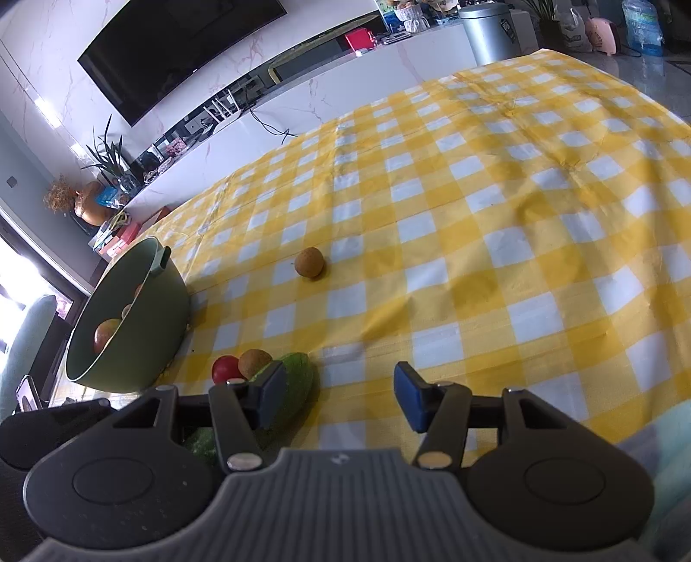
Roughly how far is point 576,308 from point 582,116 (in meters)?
0.251

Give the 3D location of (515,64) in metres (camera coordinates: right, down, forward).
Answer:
(0.289, -0.374, 0.377)

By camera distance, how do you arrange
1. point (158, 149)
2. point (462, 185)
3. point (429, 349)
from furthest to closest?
point (158, 149)
point (462, 185)
point (429, 349)

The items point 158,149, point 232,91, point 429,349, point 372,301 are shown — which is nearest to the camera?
point 429,349

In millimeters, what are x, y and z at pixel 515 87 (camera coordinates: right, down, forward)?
(240, -278, 330)

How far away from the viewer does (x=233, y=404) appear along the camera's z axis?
0.262 feet

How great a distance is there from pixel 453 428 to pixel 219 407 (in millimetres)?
60

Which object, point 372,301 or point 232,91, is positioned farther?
point 232,91

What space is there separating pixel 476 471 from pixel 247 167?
59.9 centimetres

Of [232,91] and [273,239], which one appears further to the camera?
[232,91]

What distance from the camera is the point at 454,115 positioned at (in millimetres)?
341

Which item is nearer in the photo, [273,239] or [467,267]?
[467,267]

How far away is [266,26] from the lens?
131.4 cm

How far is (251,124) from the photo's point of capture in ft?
5.105

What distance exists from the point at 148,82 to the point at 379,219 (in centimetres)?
201.2

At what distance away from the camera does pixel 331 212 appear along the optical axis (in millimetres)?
328

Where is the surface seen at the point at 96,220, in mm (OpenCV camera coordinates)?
(-1859, -538, 1917)

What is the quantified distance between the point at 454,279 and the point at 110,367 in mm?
302

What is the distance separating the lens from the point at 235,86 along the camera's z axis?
159.2cm

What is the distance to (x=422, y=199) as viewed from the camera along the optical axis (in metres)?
0.276

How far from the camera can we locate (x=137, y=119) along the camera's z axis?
1564 millimetres

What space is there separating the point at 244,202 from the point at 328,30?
63.18 inches

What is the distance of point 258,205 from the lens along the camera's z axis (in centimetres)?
42.4
